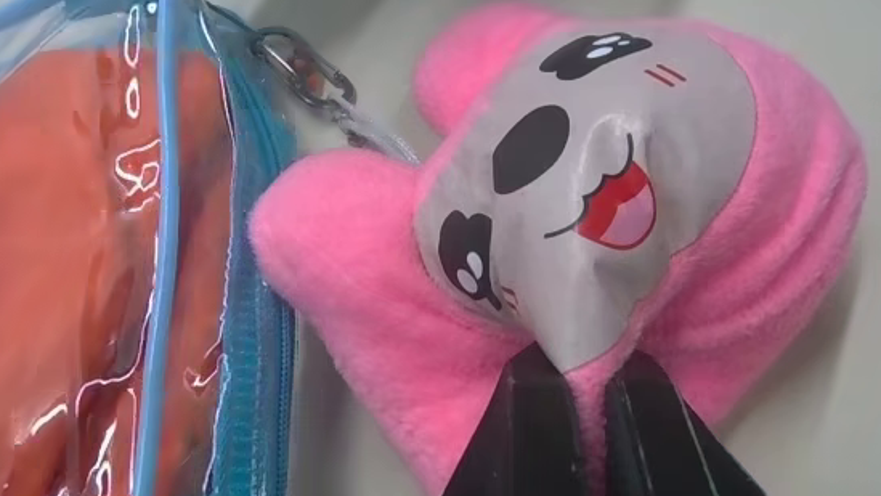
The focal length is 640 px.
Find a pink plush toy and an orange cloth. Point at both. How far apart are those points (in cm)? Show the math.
Pink plush toy: pixel (639, 185), depth ≈ 7.9 cm
Orange cloth: pixel (90, 386), depth ≈ 11.4 cm
Offset across the image ≈ 9.7 cm
Depth offset = 11.4 − 7.9 = 3.5 cm
Straight-line distance = √(offset across the image² + depth offset²) = √(9.7² + 3.5²) = 10.3 cm
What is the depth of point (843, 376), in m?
0.108
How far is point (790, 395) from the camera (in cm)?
10.8
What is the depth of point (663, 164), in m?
0.081
